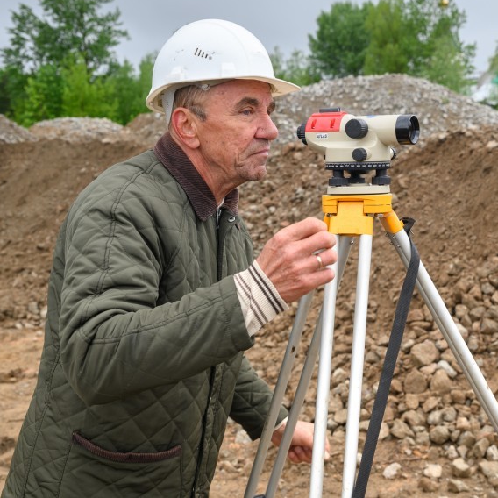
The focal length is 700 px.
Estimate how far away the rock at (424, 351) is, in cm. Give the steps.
Opposite edges: (411, 359), (437, 348)
True size ≈ 20.3 cm
Size in pixels = √((437 - 411)² + (359 - 348)²) = 28 px
Depth = focal length · true size / size in pixels = 700 · 20.3 / 28 = 507.5 cm
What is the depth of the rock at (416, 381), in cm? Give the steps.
Opposite edges: (403, 382), (427, 382)
True size ≈ 17.1 cm
Size in pixels = 427 - 403 = 24 px
Depth = focal length · true size / size in pixels = 700 · 17.1 / 24 = 498.8 cm
